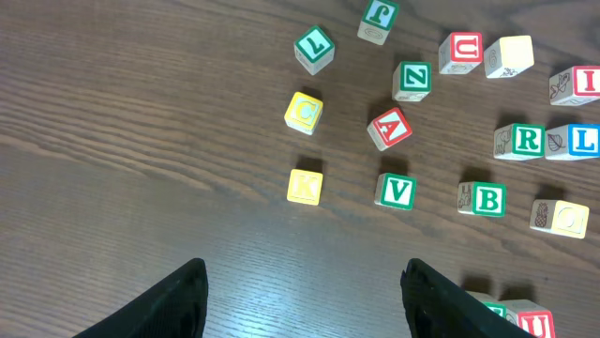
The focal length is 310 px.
[request] pointing line of jaws within 4 centimetres of the red-lettered cube @ 388,130
[reply] No
[request] What is the remaining forward travel for the fingers to reach the yellow cube @ 303,189, in centimetres?
[reply] 17.8 centimetres
[request] Which way, and how far, should the hand shift sideways to be centered on the small wooden cube @ 559,216, in centimetres?
[reply] Right 23.5 centimetres
[request] How far must the end effector move forward until its tips are level with the red-lettered cube @ 388,130, in centimetres?
[reply] 20.5 centimetres
[request] how far forward along the tool axis is the small wooden cube @ 559,216 relative to the finger tips
In centimetres, please.
[reply] 15.8 centimetres
